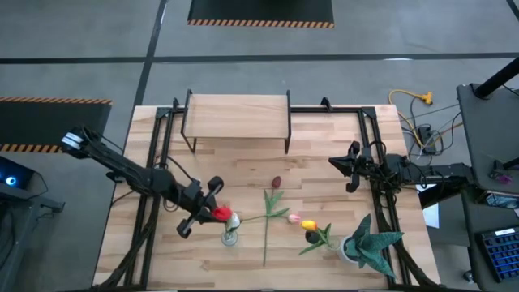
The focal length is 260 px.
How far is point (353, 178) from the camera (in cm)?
81.2
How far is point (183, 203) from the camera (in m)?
0.685
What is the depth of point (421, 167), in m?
0.864
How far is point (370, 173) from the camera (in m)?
0.853
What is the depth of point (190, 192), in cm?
65.2
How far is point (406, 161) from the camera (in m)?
0.789
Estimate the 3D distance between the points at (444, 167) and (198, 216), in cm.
80.8
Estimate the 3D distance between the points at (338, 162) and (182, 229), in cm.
53.5
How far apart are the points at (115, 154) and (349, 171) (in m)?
0.711
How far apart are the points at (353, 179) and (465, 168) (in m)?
0.443
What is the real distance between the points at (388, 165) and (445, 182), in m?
0.311
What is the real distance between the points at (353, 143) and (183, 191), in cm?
59.5
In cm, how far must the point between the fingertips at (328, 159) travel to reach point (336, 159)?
2.7
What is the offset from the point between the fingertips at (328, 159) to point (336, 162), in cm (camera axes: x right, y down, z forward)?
2.1, 1.0, -1.4
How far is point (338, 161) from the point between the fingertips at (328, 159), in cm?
3.3
